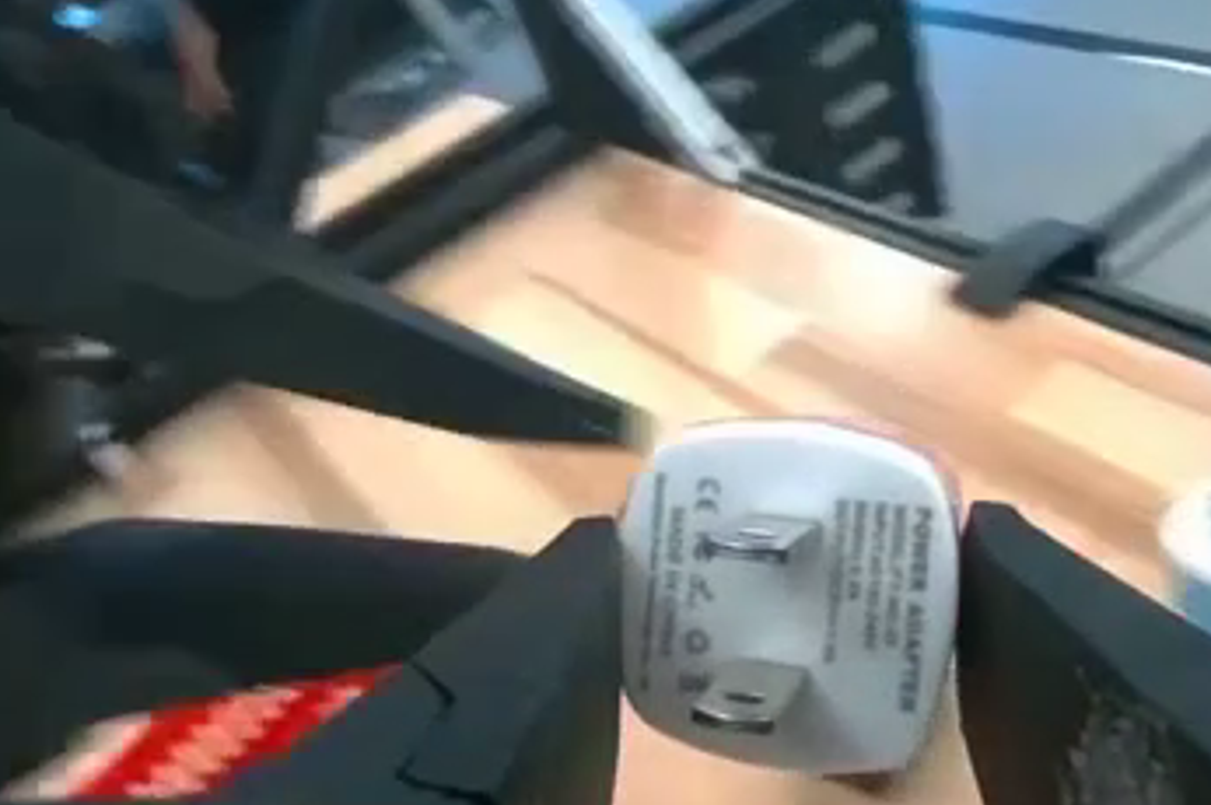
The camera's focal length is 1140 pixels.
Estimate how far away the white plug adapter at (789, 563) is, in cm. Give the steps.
Actual size: about 2.9 cm
Endpoints: (782, 766), (794, 420)
Size in the image = sqrt((794 - 782)^2 + (766 - 420)^2) = 346 px
Depth = focal length * actual size / size in the image = 1140 * 2.9 / 346 = 9.6 cm
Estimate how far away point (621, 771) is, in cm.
32.0
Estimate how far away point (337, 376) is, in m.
0.11
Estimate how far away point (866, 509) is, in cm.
9.5
